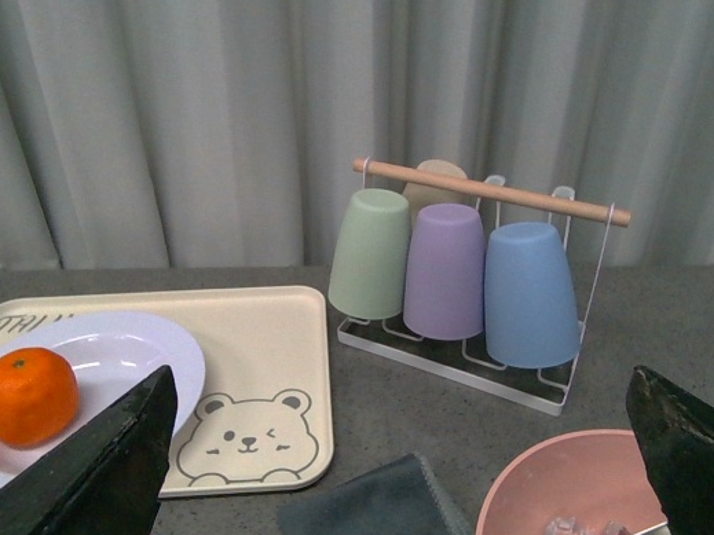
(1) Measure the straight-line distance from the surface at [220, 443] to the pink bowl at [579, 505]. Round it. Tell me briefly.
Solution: About 28 centimeters, straight-line.
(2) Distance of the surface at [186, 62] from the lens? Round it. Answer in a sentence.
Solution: The depth is 58 centimeters.
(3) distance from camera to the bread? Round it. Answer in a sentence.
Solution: I can't spot any bread.
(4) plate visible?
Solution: Yes.
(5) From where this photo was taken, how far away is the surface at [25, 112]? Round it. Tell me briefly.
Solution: Estimated at 61 centimeters.
